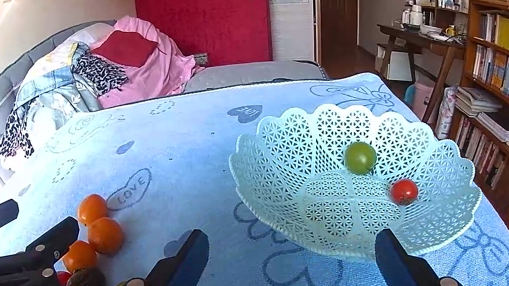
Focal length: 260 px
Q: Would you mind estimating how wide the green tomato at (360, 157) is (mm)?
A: ~35 mm
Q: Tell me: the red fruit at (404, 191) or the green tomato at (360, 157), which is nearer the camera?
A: The red fruit
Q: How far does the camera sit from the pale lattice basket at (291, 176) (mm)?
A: ~263 mm
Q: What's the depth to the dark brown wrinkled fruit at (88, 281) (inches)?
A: ~5.6 in
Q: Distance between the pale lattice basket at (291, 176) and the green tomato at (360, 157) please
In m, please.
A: ~0.074 m
